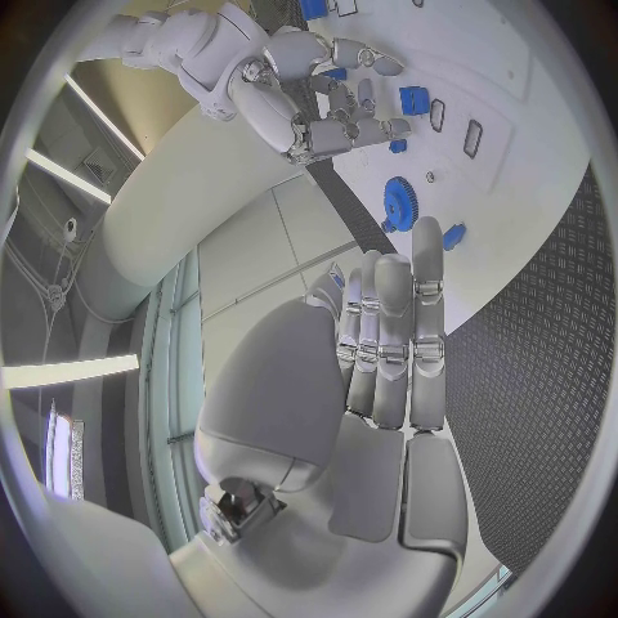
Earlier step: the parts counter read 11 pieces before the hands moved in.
> please estimate depth for the spot at pixel x=164, y=389
[m]
About 1.33 m
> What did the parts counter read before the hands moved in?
It read 11 pieces.
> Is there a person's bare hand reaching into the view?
No, there is no bare human hand in view.
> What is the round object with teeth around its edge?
It is a gear.
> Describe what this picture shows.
A fisheye view shows two pale robotic hands near a white surface with blue parts on it, with a room with strip lights off to the side.
> Need depth of the spot at pixel x=240, y=204 from the camera. [m]
About 1.31 m
